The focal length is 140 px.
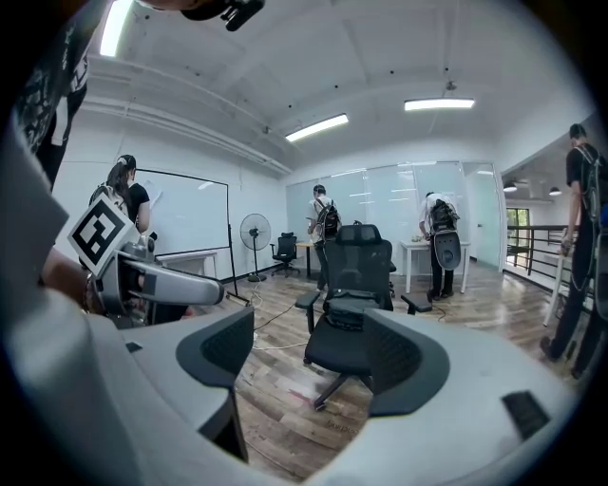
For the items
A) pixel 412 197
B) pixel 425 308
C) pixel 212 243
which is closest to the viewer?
pixel 425 308

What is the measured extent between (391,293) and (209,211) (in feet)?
9.568

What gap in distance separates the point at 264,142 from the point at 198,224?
3164 millimetres

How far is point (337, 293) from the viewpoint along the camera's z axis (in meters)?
0.976

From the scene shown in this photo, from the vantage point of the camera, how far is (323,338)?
64.3cm

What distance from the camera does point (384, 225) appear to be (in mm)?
2944

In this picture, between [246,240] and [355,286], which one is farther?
[246,240]

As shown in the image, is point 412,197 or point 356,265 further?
point 412,197

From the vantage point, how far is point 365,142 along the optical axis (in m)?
2.942

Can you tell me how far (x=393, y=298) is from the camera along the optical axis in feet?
6.143

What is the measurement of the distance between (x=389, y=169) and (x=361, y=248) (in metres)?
2.790

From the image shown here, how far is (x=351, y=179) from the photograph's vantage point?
323.4 centimetres

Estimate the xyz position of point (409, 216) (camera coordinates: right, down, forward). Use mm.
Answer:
(2276, -508, 2641)

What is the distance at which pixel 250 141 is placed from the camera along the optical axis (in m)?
3.041

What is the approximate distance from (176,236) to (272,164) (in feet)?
9.825

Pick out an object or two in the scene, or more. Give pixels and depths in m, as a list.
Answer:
- chair [353,323]: 0.757 m

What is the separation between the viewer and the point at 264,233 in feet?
10.120

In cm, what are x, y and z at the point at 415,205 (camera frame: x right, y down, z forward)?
(238.7, -75.0, 255.6)
